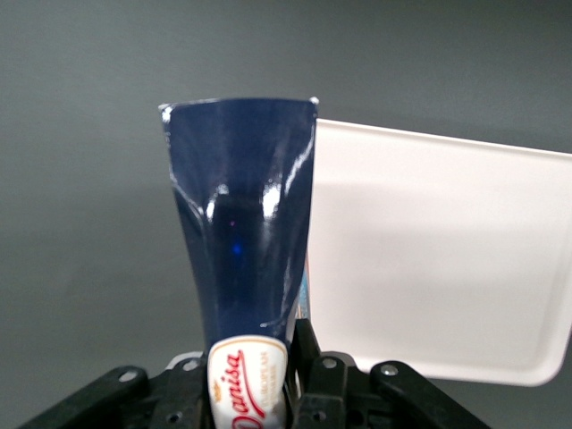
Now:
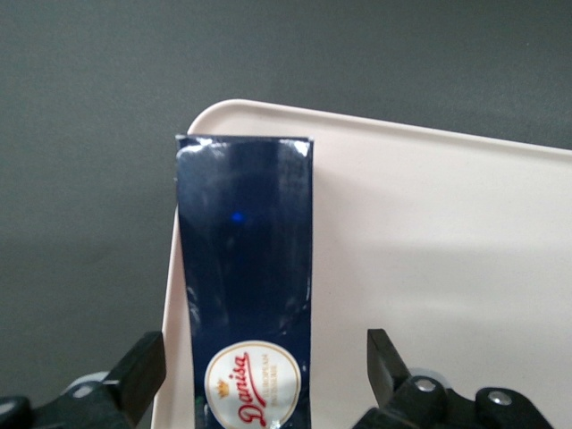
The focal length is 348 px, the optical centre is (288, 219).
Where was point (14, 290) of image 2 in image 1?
[137, 240]
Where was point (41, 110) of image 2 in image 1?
[152, 121]
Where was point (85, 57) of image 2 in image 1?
[181, 86]
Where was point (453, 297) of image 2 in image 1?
[420, 235]
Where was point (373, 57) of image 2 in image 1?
[368, 82]
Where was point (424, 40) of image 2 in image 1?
[401, 71]
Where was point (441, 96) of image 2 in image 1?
[412, 106]
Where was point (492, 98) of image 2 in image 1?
[443, 107]
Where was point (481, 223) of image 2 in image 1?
[437, 188]
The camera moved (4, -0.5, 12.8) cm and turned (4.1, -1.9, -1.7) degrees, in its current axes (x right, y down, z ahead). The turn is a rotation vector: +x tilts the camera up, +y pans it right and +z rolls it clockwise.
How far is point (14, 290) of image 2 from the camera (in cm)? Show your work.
Match in image 1: (137, 240)
Lens distortion: small
With the camera's turn undone = (137, 240) rotated by (-4.1, 1.9, 1.7) degrees = (149, 260)
Parallax in x = 149 − 14 = 135 px
Pixels from centre = 149 − 288 = -139 px
Depth = (focal length × move right − pixels from centre × move ahead) / parallax = (348 × 4 − (-139) × 12.8) / 135 = (1392 − (-1779.2)) / 135 = 3171.2 / 135 = 23.5 cm
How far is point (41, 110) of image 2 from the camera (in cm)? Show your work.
Match in image 1: (152, 121)
Lens distortion: small
With the camera's turn undone = (152, 121) rotated by (-4.1, 1.9, 1.7) degrees = (170, 145)
Parallax in x = 170 − 41 = 129 px
Pixels from centre = 170 − 288 = -118 px
Depth = (focal length × move right − pixels from centre × move ahead) / parallax = (348 × 4 − (-118) × 12.8) / 129 = (1392 − (-1510.4)) / 129 = 2902.4 / 129 = 22.5 cm
